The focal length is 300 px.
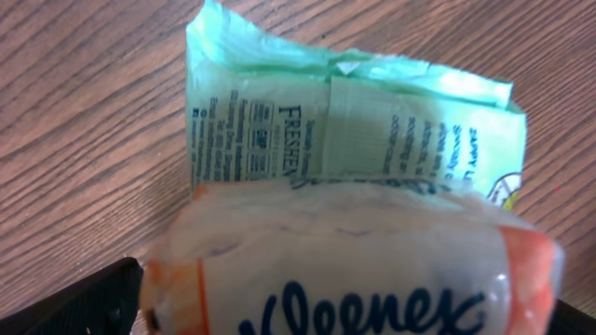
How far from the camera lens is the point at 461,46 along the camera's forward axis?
16.4cm

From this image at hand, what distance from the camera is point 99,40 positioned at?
148mm

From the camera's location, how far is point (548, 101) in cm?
17.5

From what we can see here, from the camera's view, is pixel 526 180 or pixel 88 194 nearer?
pixel 88 194

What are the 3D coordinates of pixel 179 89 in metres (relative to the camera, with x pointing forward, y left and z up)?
(0.156, 0.062, 0.041)

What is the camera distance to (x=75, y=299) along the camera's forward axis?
0.068 metres

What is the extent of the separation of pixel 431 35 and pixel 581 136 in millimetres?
114

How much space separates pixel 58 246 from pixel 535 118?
0.928 ft

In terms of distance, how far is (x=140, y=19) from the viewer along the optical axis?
0.148 meters

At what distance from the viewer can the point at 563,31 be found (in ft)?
0.550

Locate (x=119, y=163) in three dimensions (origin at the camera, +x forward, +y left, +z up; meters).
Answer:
(0.161, 0.096, 0.003)

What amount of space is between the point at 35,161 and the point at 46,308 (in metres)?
0.129

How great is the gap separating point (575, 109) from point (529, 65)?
0.134 feet

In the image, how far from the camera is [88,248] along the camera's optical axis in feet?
0.551

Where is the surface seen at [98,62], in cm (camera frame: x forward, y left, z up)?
(15.0, 10.1, 5.3)

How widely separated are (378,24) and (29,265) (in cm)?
23.2

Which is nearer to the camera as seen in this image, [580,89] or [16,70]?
[16,70]

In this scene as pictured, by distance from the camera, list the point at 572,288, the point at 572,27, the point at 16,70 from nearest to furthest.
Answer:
the point at 16,70 < the point at 572,27 < the point at 572,288

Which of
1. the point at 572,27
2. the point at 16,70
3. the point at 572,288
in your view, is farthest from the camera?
the point at 572,288

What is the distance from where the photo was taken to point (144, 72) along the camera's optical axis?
153 millimetres

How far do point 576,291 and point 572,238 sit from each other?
40mm

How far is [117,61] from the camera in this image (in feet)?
0.495

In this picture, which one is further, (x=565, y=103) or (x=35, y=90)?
(x=565, y=103)
